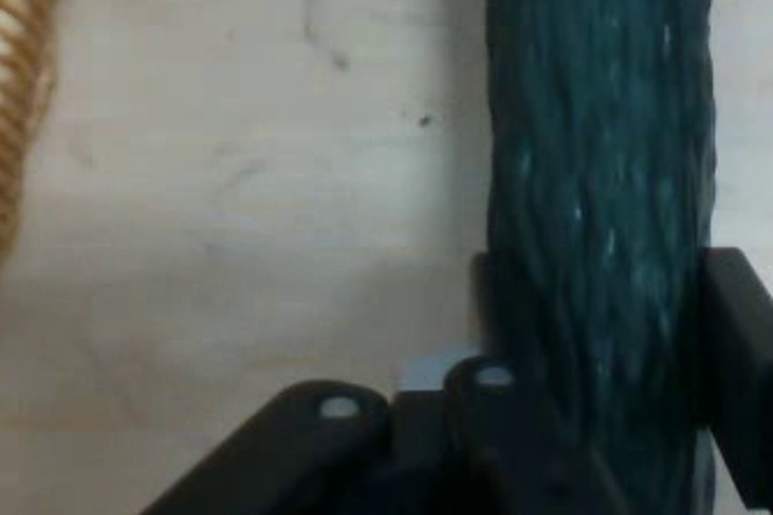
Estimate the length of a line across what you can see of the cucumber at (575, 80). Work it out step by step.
Physical span ≈ 3.1 cm
Edges: (489, 82), (711, 78)
Span in the image = √((711 − 489)² + (82 − 78)²) = 222 px
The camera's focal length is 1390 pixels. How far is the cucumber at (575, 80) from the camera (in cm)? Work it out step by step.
Depth = focal length × physical span ÷ span in the image = 1390 × 3.1 ÷ 222 = 19.4 cm
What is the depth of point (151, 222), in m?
0.234
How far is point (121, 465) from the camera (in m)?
0.226
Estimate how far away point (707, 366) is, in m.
0.184
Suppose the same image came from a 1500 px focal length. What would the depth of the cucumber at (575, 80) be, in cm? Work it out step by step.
Depth = focal length × physical span ÷ span in the image = 1500 × 3.1 ÷ 222 = 20.9 cm
